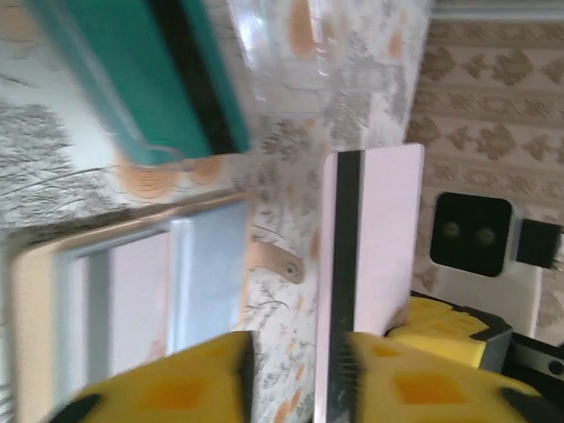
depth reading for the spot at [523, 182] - 0.69 metres.
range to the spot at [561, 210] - 0.66 metres.
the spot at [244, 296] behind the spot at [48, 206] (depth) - 0.15 metres.
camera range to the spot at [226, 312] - 0.27 metres.
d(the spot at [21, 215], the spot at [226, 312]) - 0.15 metres.
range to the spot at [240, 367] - 0.07 metres.
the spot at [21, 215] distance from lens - 0.14 metres.
